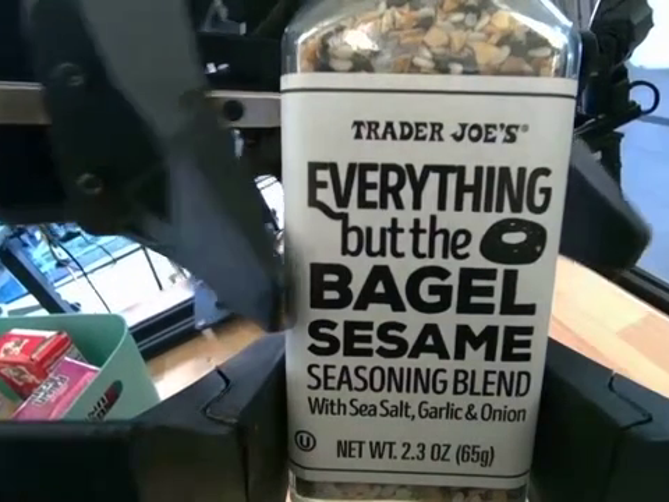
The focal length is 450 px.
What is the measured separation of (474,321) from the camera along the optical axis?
70 mm

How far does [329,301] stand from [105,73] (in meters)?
0.064

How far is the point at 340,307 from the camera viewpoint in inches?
2.79

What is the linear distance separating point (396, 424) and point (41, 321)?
0.532m

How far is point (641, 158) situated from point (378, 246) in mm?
2440

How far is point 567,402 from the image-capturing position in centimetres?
6.6

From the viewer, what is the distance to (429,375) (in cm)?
7.2

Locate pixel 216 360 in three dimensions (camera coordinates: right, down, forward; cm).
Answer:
(-14.1, 13.2, 54.8)

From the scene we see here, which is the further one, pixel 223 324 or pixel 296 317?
pixel 223 324

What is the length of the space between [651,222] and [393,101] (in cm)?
197.7

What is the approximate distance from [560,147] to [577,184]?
0.046 m

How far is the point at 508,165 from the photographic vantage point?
0.212 feet

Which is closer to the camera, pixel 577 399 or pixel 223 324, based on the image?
pixel 577 399

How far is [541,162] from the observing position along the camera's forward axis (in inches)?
2.52

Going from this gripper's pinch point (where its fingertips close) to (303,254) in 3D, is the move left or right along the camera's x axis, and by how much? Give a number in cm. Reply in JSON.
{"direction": "left", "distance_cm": 2.0}

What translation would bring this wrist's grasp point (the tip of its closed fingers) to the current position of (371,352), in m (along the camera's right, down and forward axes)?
(-0.009, -0.004, -0.037)

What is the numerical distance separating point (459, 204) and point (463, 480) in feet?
0.156

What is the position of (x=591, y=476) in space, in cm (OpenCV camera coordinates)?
(3.6, 3.1, 6.0)

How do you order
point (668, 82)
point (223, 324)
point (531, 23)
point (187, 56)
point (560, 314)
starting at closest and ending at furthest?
point (531, 23)
point (187, 56)
point (560, 314)
point (223, 324)
point (668, 82)

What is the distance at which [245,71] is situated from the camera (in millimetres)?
129

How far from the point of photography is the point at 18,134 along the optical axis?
0.351 ft

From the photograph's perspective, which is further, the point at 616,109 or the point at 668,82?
the point at 668,82

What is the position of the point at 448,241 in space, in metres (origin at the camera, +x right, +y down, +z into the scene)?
(0.017, -0.001, 0.068)

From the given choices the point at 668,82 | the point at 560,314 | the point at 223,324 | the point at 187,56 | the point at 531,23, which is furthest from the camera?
the point at 668,82

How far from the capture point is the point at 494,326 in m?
0.069

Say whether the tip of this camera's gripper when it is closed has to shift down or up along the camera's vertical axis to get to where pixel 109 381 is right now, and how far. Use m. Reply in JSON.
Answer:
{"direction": "down", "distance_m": 0.098}

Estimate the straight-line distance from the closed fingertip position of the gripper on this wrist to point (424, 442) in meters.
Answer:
0.036
